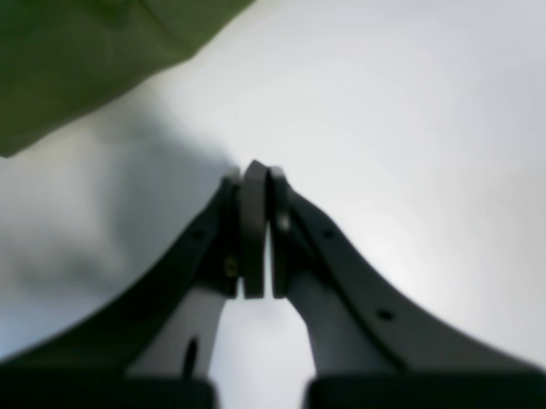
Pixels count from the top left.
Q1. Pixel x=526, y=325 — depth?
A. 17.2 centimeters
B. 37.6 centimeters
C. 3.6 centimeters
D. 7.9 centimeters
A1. A

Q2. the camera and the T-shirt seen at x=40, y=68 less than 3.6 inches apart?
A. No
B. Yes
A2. A

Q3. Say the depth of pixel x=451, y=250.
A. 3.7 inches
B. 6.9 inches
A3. B

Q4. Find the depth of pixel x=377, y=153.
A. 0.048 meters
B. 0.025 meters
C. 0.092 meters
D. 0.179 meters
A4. D

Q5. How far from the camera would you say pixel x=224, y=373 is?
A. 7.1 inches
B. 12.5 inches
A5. A

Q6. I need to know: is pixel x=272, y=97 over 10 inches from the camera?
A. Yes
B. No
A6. B

